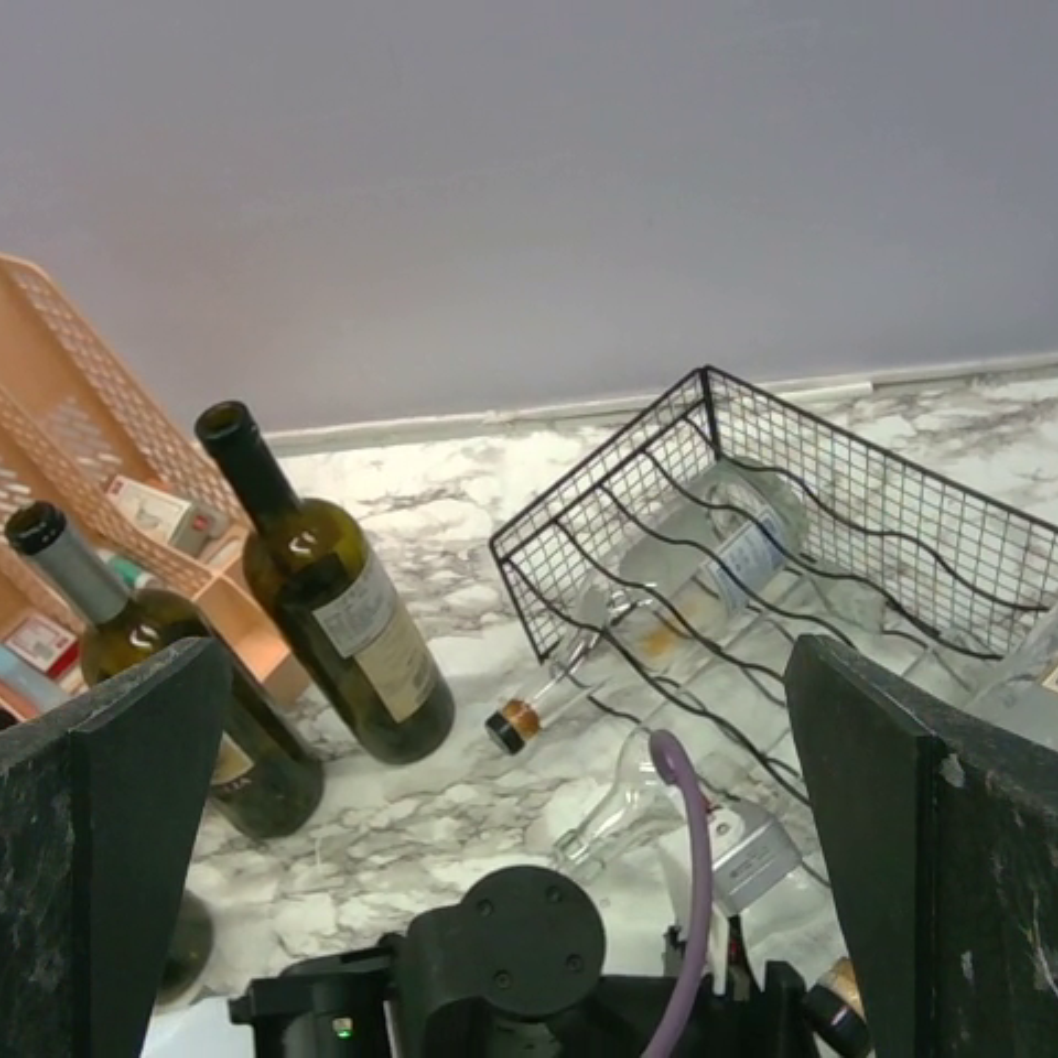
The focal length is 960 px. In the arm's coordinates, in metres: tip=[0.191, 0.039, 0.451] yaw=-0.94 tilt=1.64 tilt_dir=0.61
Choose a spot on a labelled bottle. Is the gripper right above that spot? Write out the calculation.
Labelled bottle: pixel (320, 583)
Spot straight below the gripper: below the image
Gap right in the image ~ -0.184 m
Gap up in the image ~ 0.265 m
Image right, in the arm's axes = (cos(yaw), sin(yaw)) = (cos(-0.94), sin(-0.94)) = (0.590, -0.808)
Image up, in the arm's axes = (-sin(yaw), cos(yaw)) = (0.808, 0.590)
Move = gap right * image right + gap up * image up = -0.184 * (0.590, -0.808) + 0.265 * (0.808, 0.590) = (0.106, 0.305) m
Target = tip + move = (0.191, 0.039) + (0.106, 0.305) = (0.297, 0.344) m
Distance to move = sqrt(0.106**2 + 0.305**2) = 0.323 m
Lined up (within 0.02 m)? 0.323 >= 0.02, so no
